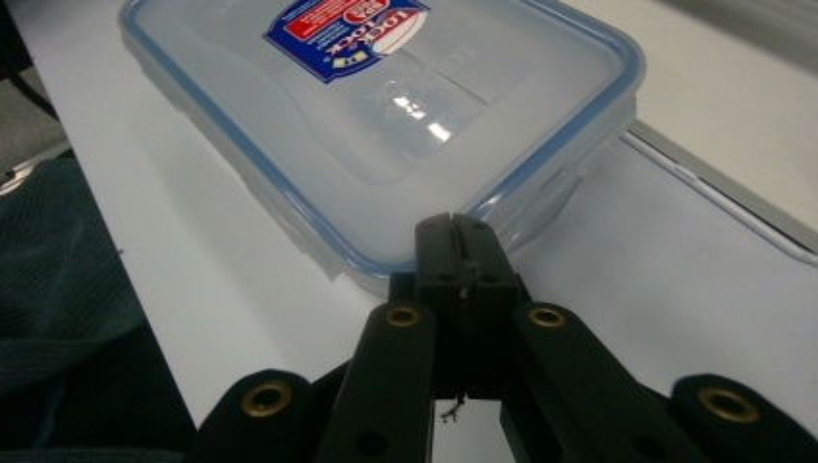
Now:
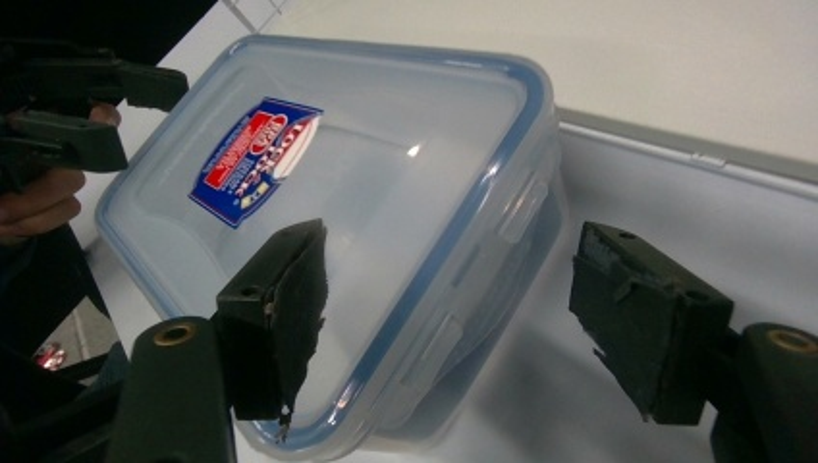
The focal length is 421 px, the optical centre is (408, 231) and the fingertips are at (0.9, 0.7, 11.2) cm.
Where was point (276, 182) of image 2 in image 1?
[377, 55]
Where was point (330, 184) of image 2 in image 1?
[437, 76]
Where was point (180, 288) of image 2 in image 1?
[246, 121]
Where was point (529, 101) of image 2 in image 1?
[625, 73]
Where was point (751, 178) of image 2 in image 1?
[714, 199]
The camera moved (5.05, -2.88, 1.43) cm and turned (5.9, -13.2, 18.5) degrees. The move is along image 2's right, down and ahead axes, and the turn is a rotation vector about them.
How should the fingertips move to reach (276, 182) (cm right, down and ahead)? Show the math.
In image 1: (377, 55)
Lens distortion: small
Corrected for the turn = (377, 55) rotated by (-5.9, 13.2, -18.5) degrees = (427, 107)
Disparity in x = 427 - 276 = 151 px
Pixels from centre = 427 - 408 = 19 px
Depth = (focal length * move right - pixels from centre * move ahead) / disparity = (421 * 5.05 - 19 * 1.43) / 151 = (2126.05 - 27.17) / 151 = 2098.88 / 151 = 13.9 cm
Right of the camera = (x - centre x) * depth / focal length = (276 - 408) * 13.9 / 421 = -4.4 cm
Down from the camera = (y - centre y) * depth / focal length = (182 - 231) * 13.9 / 421 = -1.6 cm
Offset = (right, down, depth) - fingertips = (-4.4, -1.6, 13.9) - (0.9, 0.7, 11.2) = (-5.3, -2.3, 2.7) cm
Would the fingertips close on that exact spot? no
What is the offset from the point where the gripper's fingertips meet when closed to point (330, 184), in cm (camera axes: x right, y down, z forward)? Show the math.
In image 1: (437, 76)
Lens distortion: small
Corrected for the turn = (437, 76) rotated by (-5.9, 13.2, -18.5) degrees = (489, 103)
Disparity in x = 489 - 330 = 159 px
Pixels from centre = 489 - 408 = 81 px
Depth = (focal length * move right - pixels from centre * move ahead) / disparity = (421 * 5.05 - 81 * 1.43) / 159 = (2126.05 - 115.83) / 159 = 2010.22 / 159 = 12.6 cm
Right of the camera = (x - centre x) * depth / focal length = (330 - 408) * 12.6 / 421 = -2.3 cm
Down from the camera = (y - centre y) * depth / focal length = (184 - 231) * 12.6 / 421 = -1.4 cm
Offset = (right, down, depth) - fingertips = (-2.3, -1.4, 12.6) - (0.9, 0.7, 11.2) = (-3.2, -2.1, 1.4) cm
Would the fingertips close on that exact spot? no
